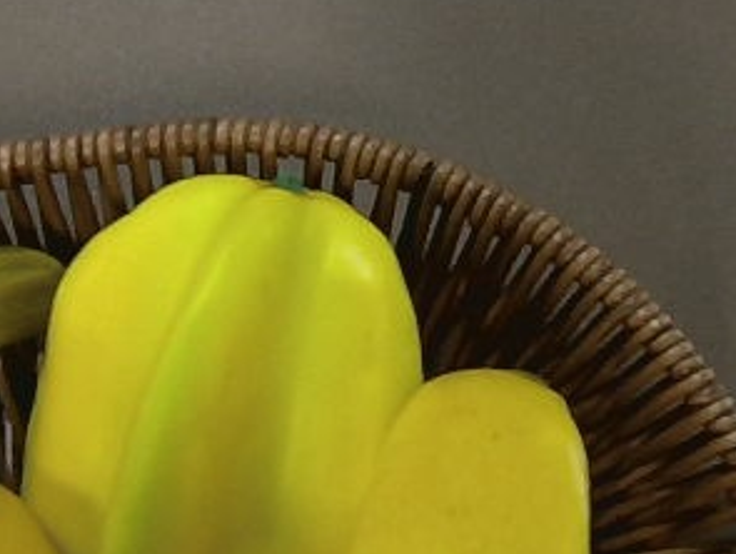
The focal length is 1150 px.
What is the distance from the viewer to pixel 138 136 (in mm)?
220

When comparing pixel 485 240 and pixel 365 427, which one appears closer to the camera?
pixel 365 427

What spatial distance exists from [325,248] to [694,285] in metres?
0.102

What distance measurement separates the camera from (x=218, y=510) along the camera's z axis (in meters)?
0.185

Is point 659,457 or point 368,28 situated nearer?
point 659,457

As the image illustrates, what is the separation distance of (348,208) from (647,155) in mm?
90

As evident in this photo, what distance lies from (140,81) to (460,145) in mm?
74

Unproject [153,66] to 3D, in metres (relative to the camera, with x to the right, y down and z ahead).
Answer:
(-0.048, -0.048, 0.270)

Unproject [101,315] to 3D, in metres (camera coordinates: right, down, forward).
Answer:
(-0.045, 0.007, 0.198)

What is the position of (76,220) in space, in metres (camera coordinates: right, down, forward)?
(-0.057, -0.011, 0.232)

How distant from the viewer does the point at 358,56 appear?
268 millimetres

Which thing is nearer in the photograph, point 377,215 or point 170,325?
point 170,325

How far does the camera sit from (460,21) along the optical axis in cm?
26.7

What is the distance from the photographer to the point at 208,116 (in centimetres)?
26.7

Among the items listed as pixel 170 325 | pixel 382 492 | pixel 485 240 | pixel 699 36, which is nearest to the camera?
pixel 382 492

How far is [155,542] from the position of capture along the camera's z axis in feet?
0.603

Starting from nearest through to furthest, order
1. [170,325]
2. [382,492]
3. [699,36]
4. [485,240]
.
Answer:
[382,492] → [170,325] → [485,240] → [699,36]

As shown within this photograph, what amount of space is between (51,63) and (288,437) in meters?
0.127

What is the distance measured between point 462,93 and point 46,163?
0.095 metres

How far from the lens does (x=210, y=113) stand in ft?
0.878

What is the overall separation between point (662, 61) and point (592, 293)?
0.254 feet

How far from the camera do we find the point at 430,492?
0.531 ft

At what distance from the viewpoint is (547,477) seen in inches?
6.32
